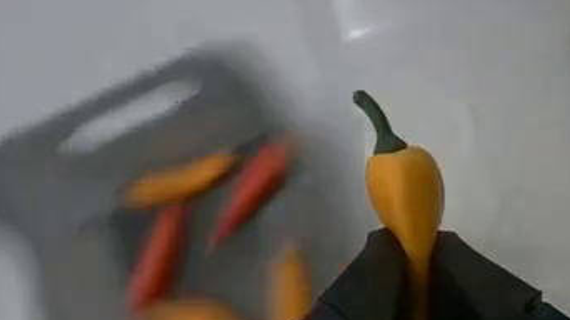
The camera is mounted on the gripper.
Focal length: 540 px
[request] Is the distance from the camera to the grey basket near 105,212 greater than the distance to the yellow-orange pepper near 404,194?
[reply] yes
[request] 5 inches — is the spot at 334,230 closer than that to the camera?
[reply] no
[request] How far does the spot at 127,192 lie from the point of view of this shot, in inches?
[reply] 11.7 inches
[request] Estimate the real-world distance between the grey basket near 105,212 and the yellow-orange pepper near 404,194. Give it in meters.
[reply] 0.246 meters
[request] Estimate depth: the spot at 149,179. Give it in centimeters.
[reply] 29.1 centimeters
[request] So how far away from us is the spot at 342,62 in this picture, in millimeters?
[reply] 282 millimeters
